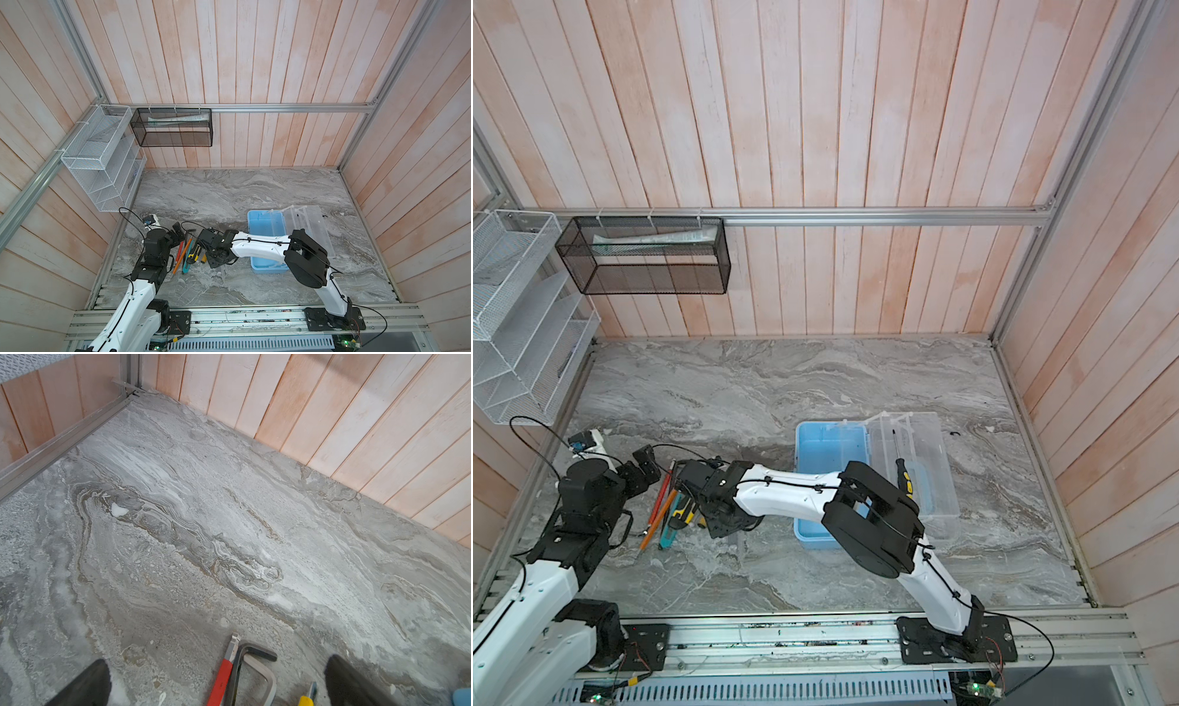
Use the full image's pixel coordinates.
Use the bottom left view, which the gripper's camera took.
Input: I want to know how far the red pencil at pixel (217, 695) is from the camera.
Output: 189 mm
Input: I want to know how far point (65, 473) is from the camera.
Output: 271 mm
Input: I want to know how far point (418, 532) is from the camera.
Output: 520 mm
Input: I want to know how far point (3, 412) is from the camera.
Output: 268 mm
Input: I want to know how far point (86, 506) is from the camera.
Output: 256 mm
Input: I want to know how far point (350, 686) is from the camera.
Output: 77 mm
